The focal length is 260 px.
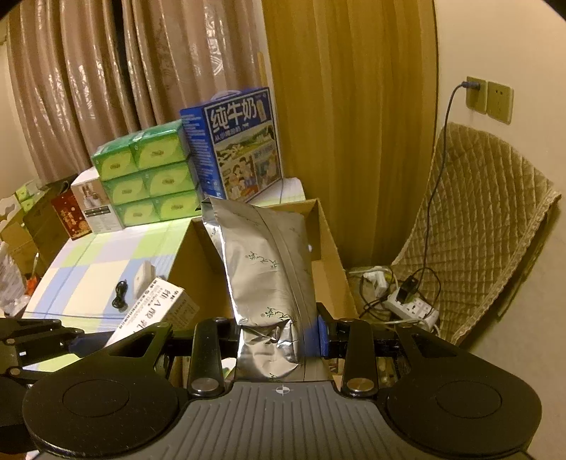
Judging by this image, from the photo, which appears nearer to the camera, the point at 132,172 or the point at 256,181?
the point at 132,172

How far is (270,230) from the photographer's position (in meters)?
0.127

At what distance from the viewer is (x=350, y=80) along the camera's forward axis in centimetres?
59.4

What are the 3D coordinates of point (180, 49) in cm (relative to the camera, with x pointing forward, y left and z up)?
(108.8, 55.9, 107.1)

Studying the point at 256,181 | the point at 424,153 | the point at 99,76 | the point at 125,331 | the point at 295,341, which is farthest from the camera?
the point at 99,76

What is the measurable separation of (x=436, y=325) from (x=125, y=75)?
186.8 centimetres

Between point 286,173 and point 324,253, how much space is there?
40.6 cm

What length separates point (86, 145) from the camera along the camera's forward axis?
4.248 ft

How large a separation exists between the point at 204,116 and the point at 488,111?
66.5 centimetres

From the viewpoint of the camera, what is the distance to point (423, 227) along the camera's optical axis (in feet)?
2.437

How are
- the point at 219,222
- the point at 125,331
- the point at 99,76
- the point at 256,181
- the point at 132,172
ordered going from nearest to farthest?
the point at 219,222 → the point at 125,331 → the point at 132,172 → the point at 256,181 → the point at 99,76

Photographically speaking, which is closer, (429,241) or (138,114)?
(429,241)

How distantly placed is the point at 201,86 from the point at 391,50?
108.2 cm

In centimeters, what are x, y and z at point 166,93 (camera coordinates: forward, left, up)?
(124.7, 66.7, 87.3)

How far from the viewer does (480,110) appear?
46.0cm

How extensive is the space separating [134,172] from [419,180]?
0.871 meters

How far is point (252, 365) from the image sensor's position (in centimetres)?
9.0

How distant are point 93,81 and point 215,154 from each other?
4.504ft

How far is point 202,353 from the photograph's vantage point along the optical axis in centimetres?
7.1

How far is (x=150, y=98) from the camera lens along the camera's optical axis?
1217mm

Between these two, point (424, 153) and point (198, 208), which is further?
point (424, 153)

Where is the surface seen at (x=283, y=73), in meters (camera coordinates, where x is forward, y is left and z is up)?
(0.577, -0.005, 0.436)

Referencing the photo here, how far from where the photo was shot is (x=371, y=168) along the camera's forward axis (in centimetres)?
76.6
